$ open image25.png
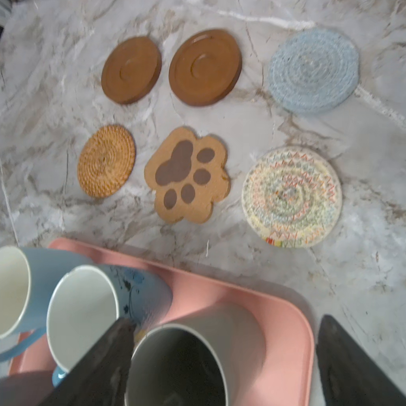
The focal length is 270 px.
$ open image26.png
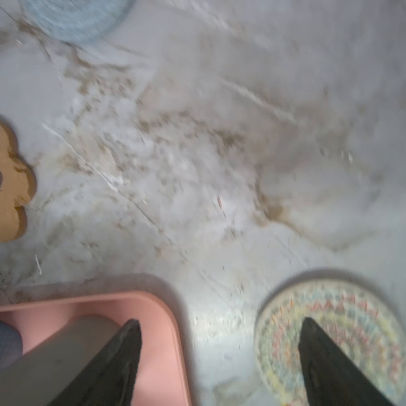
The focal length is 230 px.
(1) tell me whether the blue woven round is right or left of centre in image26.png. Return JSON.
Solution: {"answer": "left"}
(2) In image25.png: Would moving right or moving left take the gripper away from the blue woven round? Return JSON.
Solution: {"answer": "left"}
